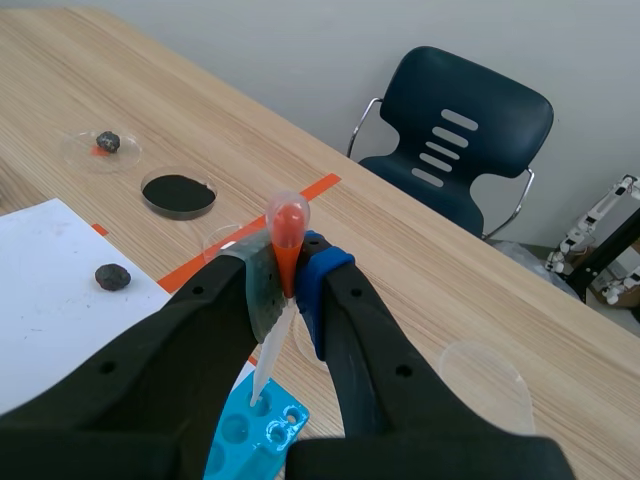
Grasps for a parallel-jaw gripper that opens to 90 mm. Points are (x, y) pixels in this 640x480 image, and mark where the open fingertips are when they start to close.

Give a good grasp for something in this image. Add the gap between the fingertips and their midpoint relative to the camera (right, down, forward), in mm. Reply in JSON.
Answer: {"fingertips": [[82, 145], [134, 146]], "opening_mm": 60, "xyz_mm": [-280, -119, 500]}

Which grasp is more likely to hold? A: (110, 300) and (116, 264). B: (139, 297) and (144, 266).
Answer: A

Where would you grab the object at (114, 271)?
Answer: [[84, 281], [141, 282]]

